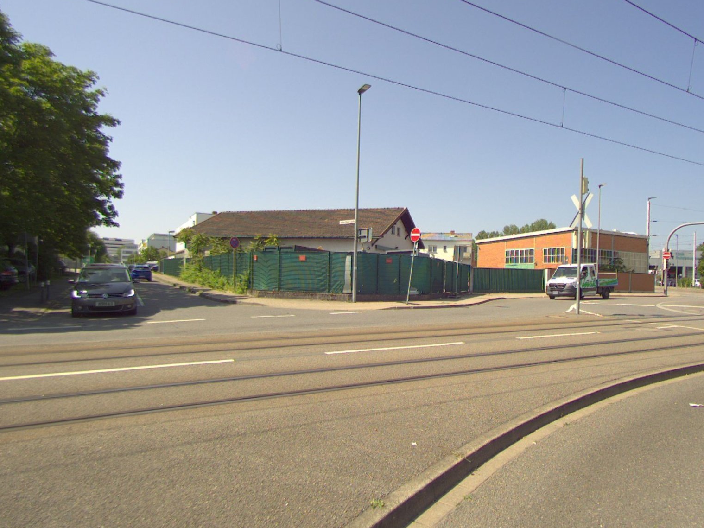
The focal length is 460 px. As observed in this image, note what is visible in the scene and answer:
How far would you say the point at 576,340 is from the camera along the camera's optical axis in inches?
359

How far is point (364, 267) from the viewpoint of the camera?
2136 centimetres

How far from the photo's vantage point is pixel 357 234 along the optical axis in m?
20.6

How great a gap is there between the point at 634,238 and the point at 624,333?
1660 inches

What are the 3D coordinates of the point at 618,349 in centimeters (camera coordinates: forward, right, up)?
(805, 493, -151)

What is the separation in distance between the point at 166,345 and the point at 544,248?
41.3 metres

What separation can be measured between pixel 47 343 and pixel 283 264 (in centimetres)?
1412

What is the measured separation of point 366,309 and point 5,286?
1732cm

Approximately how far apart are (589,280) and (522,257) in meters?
22.0

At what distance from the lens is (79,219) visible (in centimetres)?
3313

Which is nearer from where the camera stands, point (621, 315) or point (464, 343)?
point (464, 343)

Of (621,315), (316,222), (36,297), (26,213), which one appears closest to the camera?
(621,315)

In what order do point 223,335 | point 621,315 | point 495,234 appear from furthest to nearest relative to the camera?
point 495,234 > point 621,315 > point 223,335

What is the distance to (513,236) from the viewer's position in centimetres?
4669

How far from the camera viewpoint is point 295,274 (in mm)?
21620

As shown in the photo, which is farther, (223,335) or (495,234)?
(495,234)

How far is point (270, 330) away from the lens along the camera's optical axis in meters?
9.91

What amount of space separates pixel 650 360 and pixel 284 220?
39430mm

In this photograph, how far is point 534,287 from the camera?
36552 millimetres

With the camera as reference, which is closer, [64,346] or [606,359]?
[606,359]

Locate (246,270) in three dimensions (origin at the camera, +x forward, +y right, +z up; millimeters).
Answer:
(24085, -5372, -333)

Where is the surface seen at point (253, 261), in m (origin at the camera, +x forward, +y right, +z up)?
(22.74, -4.74, 0.11)

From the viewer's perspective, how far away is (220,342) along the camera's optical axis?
26.9ft
